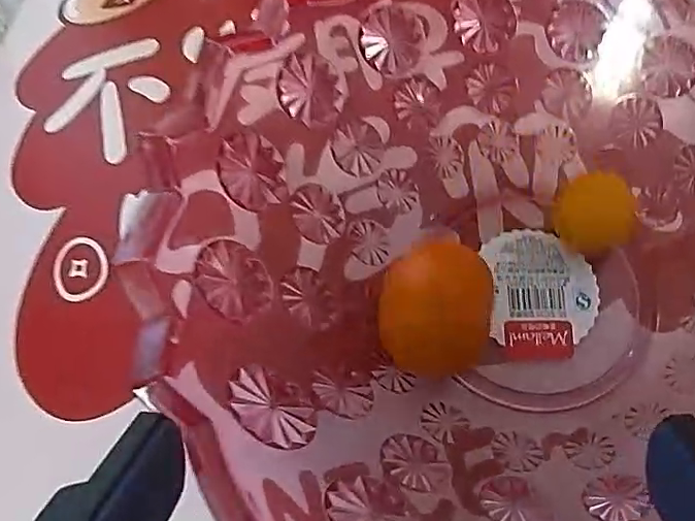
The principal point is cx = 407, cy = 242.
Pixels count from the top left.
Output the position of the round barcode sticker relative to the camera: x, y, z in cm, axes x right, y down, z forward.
(5.4, 1.7, 24.3)
